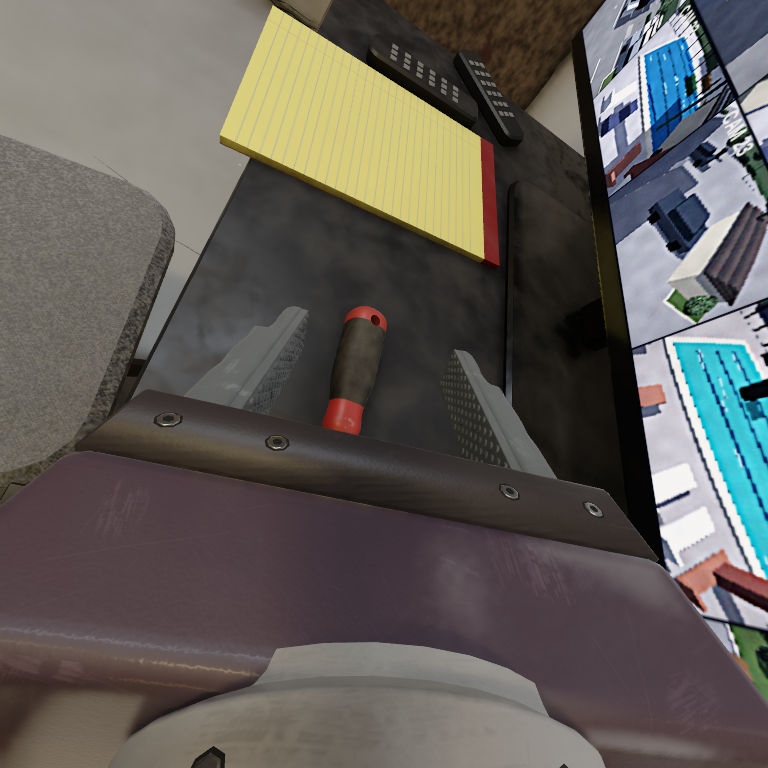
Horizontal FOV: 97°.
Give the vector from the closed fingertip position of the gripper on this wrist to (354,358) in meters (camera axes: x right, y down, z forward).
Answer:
(-0.018, 0.000, 0.058)

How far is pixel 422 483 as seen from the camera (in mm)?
69

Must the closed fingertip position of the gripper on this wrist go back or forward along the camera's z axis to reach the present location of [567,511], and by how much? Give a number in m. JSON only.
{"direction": "back", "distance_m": 0.111}

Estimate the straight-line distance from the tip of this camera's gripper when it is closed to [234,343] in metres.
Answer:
0.116

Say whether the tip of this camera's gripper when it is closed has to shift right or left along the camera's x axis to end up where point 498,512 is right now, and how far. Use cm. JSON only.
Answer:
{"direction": "right", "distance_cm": 2.6}

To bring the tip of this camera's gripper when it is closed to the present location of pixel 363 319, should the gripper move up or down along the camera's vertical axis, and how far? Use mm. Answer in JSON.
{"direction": "up", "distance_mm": 30}

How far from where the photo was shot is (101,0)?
1.129 m

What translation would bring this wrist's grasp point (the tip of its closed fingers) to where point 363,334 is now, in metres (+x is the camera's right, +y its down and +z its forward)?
(-0.012, -0.018, 0.066)

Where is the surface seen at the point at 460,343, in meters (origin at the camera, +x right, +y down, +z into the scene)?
(0.075, -0.040, 0.335)

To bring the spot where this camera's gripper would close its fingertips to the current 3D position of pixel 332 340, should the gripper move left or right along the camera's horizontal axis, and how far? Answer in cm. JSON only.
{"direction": "left", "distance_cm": 3.8}

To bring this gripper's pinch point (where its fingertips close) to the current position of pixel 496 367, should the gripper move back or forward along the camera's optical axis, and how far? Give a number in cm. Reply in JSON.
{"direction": "forward", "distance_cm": 16.2}

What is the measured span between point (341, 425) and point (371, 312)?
9.1 centimetres

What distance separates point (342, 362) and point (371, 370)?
0.072 ft

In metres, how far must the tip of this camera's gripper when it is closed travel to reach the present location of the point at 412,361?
0.121

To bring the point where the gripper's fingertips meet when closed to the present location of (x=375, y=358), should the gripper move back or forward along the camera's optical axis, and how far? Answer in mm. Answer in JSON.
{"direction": "forward", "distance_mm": 69}

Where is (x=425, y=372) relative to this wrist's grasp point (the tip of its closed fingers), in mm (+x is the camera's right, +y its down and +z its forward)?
(41, 8, 120)

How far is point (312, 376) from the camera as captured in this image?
0.843 feet

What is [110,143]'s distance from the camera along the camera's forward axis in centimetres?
99.4

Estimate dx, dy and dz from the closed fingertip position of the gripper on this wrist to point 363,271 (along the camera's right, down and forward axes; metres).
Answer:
(-0.015, -0.084, 0.125)

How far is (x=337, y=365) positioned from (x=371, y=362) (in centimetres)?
2.5
